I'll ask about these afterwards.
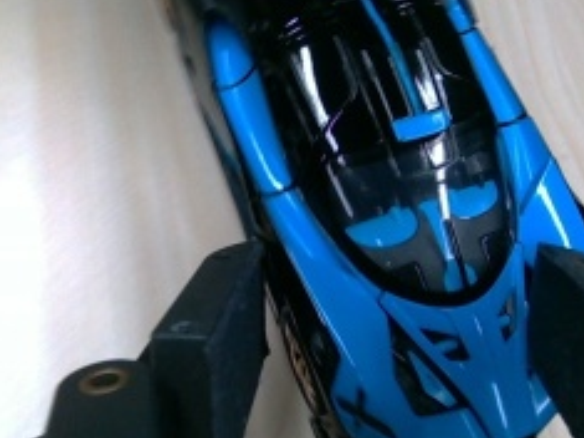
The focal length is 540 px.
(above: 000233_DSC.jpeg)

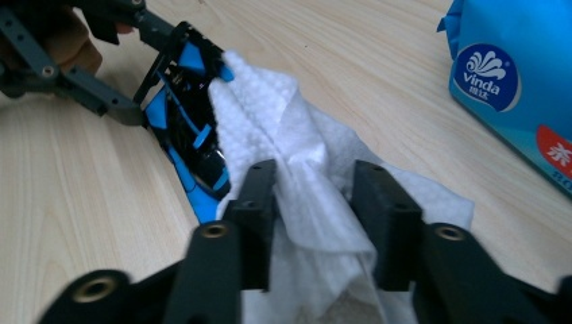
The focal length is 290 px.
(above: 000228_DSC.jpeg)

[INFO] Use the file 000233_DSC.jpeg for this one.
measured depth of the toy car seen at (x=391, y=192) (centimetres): 8.5
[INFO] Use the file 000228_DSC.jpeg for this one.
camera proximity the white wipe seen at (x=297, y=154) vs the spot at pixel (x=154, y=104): white wipe seen at (x=297, y=154)
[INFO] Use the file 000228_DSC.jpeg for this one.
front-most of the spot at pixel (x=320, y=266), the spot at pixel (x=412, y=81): spot at pixel (x=320, y=266)
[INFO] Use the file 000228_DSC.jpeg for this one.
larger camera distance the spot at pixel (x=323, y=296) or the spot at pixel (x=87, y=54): spot at pixel (x=87, y=54)
